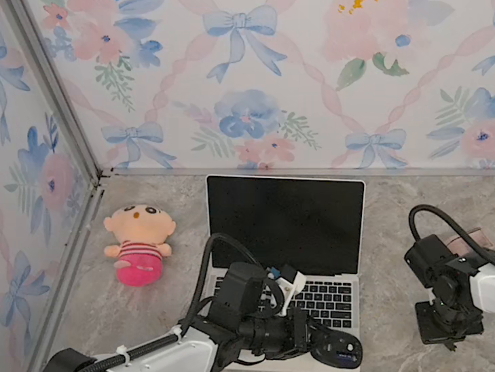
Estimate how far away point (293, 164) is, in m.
1.246
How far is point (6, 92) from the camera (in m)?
0.918
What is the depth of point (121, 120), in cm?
114.5
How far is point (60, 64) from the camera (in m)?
1.030
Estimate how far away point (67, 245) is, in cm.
114.3
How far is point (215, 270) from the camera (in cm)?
103.9
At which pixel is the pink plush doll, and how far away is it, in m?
(141, 232), 1.035 m
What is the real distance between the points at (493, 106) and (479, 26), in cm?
19.9
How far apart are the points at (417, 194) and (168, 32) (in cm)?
64.2
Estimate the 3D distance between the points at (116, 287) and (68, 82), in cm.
44.2
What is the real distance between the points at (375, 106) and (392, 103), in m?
0.037
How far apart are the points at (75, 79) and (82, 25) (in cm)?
13.2
